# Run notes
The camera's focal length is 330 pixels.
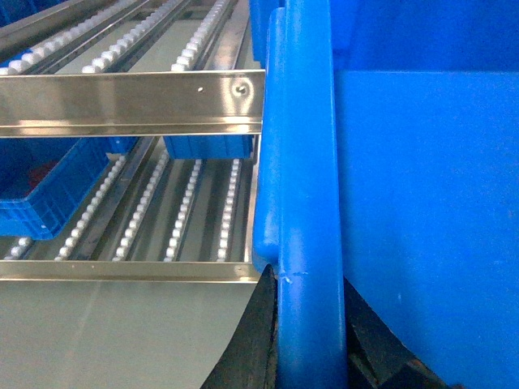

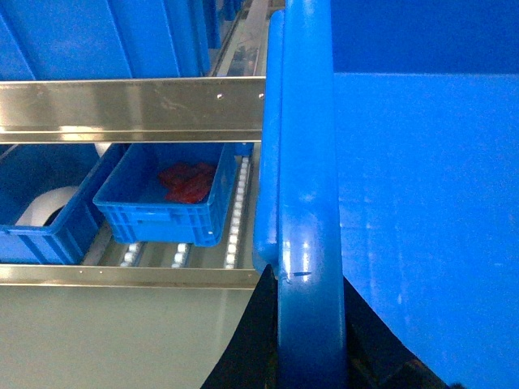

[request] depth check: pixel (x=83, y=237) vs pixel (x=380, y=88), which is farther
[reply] Farther: pixel (x=83, y=237)
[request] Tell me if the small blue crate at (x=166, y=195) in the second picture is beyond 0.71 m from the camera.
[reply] yes
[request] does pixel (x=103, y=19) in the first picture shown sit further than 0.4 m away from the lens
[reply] yes
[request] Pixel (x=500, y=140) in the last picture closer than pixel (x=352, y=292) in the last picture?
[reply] no
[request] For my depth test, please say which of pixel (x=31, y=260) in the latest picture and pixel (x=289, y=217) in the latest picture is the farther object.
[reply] Pixel (x=31, y=260) in the latest picture sits farther back.
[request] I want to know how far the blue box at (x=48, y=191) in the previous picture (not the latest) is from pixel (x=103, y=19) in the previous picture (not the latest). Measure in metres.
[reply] Straight line: 0.525 m.
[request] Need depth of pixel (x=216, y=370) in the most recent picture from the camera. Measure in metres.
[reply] 0.065 m from the camera.
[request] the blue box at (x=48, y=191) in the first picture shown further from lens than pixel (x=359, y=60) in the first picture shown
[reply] yes
